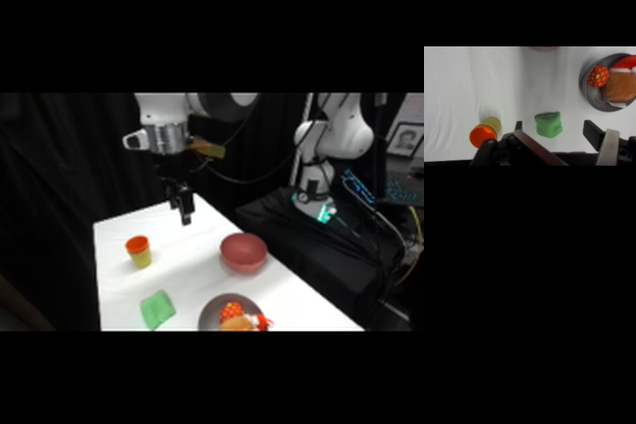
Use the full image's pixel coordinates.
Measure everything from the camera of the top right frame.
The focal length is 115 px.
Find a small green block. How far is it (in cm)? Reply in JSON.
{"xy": [548, 124], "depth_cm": 40.0}
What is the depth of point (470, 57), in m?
0.366
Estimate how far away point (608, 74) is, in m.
0.334
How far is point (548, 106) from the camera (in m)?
0.424
